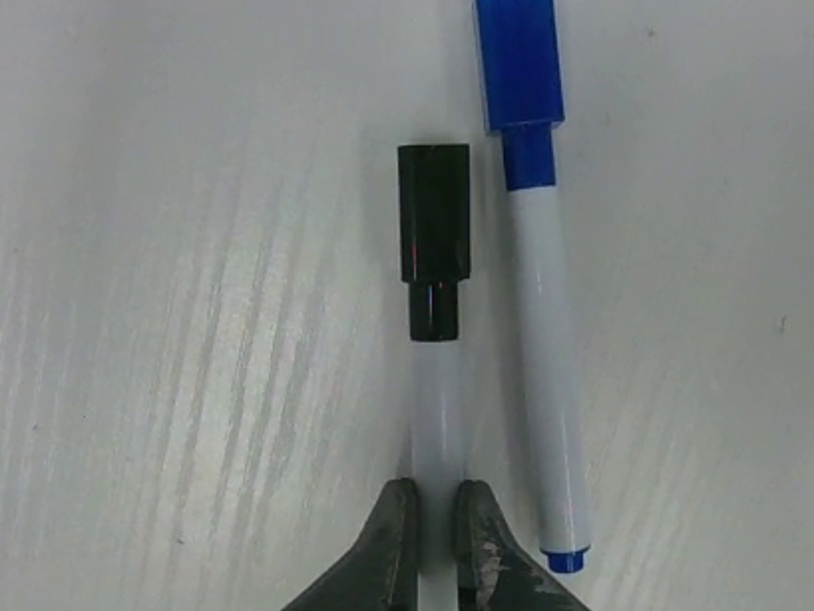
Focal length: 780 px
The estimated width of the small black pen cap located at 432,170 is 12 mm.
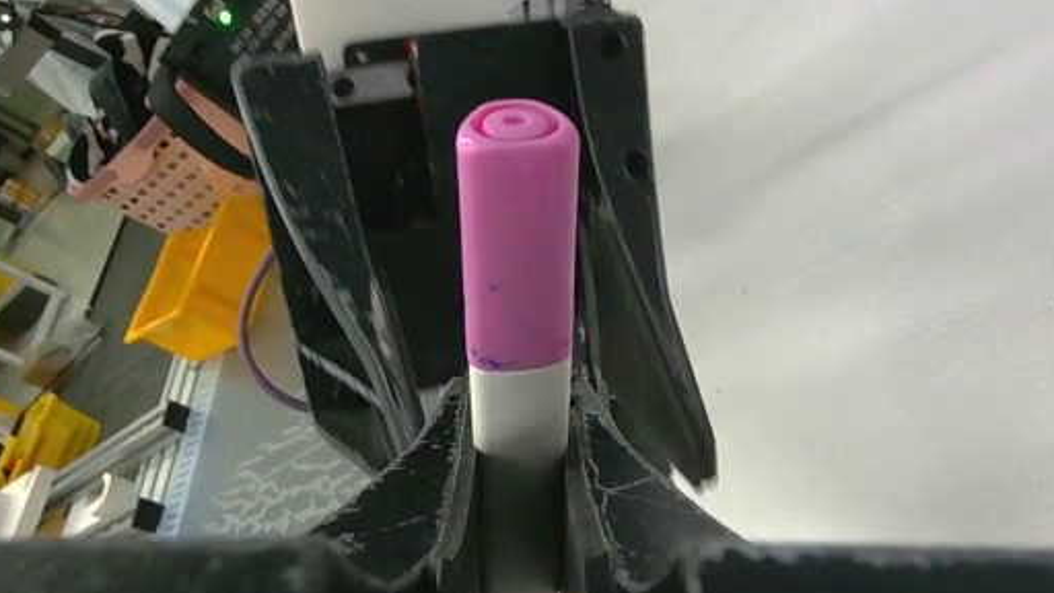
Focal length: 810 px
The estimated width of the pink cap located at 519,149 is 12 mm.
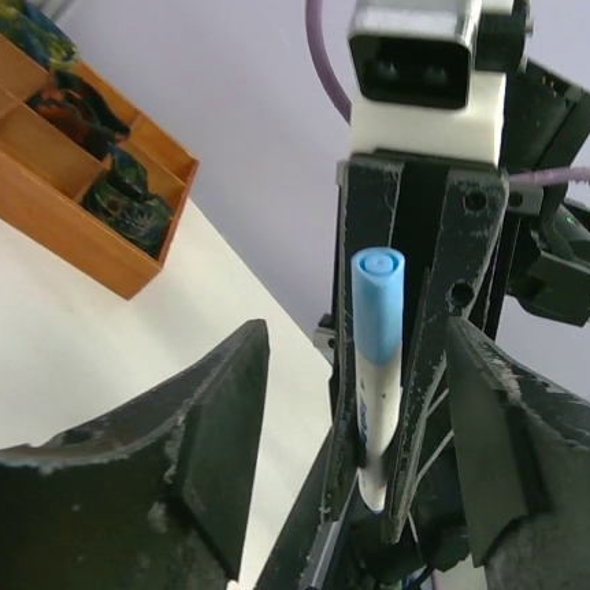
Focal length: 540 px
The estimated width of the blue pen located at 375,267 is 12 mm.
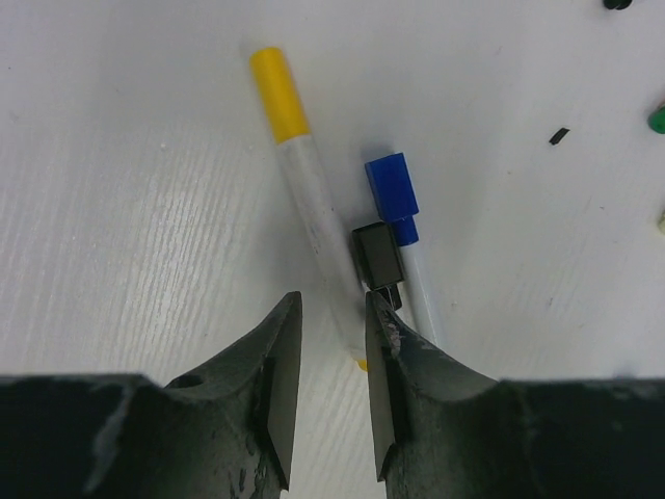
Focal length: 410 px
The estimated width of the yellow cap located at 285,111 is 12 mm.
